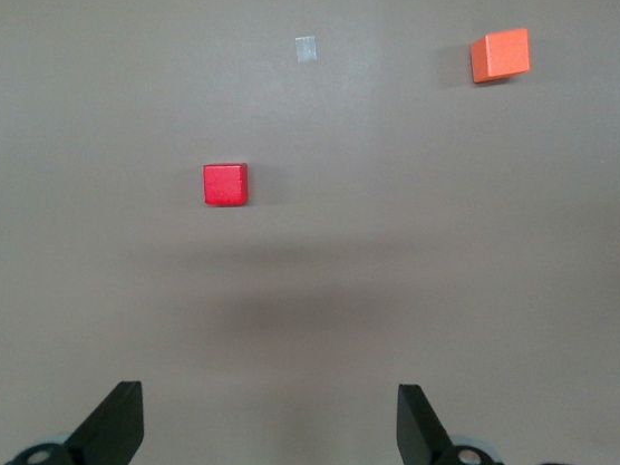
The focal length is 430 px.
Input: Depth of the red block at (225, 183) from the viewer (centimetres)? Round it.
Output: approx. 53 centimeters
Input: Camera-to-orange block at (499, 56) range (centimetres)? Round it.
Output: approx. 51 centimeters
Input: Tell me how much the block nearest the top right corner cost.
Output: I can't tell its price from a photo.
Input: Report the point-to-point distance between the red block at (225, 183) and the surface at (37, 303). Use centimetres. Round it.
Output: approx. 34 centimeters
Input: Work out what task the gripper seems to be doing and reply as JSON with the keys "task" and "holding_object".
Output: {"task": "approaching blocks on a flat surface, likely to pick one up", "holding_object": false}
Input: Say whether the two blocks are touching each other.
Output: No, they're apart.
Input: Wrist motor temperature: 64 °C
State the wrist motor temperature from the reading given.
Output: The wrist motor temperature is 64 °C.
